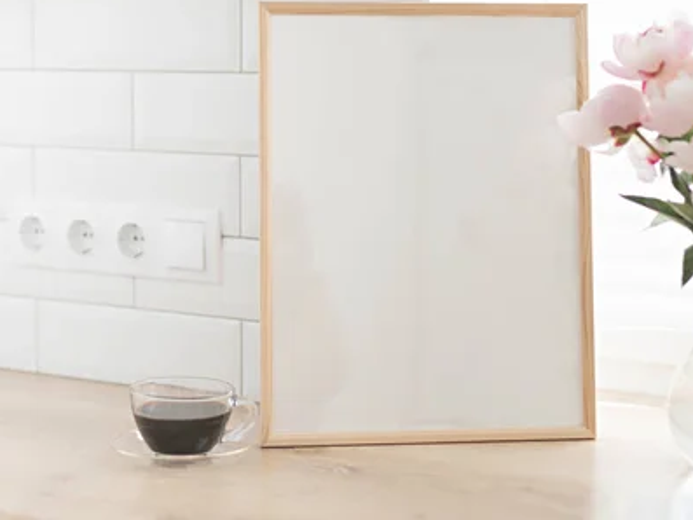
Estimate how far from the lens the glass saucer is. The estimated depth of the glass saucer from the camera is 1.86 meters.
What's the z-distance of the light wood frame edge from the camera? Seen from the camera, the light wood frame edge lies at a depth of 1.90 meters.
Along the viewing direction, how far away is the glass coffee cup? By my estimate, the glass coffee cup is 1.85 meters from the camera.
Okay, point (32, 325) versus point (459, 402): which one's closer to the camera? In the comparison between point (32, 325) and point (459, 402), the closer to the camera is point (459, 402).
